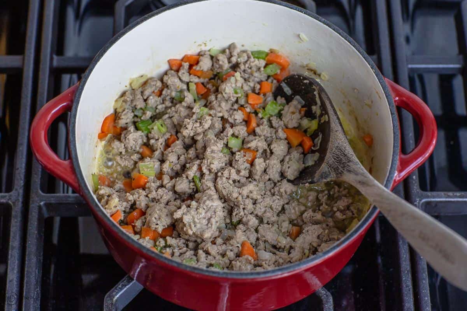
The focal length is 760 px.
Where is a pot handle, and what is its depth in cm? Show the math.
Position in the image: (42, 139)
Endpoints: (51, 100), (56, 177)
Size in pixels = sqrt((56 - 51)^2 + (177 - 100)^2) = 77 px
Real size: about 5.8 cm
Depth = focal length * real size / size in pixels = 760 * 5.8 / 77 = 57.2 cm
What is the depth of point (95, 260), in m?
0.668
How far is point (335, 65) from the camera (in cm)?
65.7
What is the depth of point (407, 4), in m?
0.772
